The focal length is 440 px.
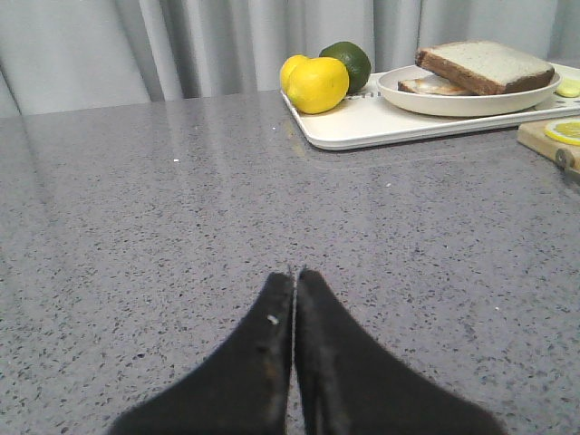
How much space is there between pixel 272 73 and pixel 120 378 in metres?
0.569

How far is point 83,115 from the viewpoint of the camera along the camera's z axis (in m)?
0.637

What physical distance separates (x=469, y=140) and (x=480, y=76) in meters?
0.075

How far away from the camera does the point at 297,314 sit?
0.103 metres

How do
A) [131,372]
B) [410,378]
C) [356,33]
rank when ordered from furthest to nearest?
[356,33] → [131,372] → [410,378]

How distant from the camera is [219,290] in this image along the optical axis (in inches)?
9.62

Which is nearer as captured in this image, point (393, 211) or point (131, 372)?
point (131, 372)

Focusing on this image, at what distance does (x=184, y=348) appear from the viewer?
20.8 centimetres

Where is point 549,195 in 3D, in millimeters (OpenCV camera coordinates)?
(179, -2, 310)

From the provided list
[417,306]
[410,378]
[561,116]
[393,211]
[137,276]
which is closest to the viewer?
[410,378]

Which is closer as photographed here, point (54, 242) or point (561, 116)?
point (54, 242)

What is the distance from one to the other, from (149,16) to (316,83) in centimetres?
29.0

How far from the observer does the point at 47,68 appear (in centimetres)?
64.4

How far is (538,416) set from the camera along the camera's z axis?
16.3 centimetres

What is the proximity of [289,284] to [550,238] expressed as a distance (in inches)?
8.47

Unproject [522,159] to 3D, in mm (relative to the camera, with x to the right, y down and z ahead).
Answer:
(192, -32, 371)

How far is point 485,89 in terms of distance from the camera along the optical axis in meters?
0.442

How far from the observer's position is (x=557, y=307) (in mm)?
211

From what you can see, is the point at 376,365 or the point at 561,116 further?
the point at 561,116

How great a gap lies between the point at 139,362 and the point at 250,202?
159 millimetres

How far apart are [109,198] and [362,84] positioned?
1.201 ft

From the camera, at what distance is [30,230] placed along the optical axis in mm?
332

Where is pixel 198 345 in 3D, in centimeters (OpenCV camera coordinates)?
(-4.3, 6.9, 20.9)
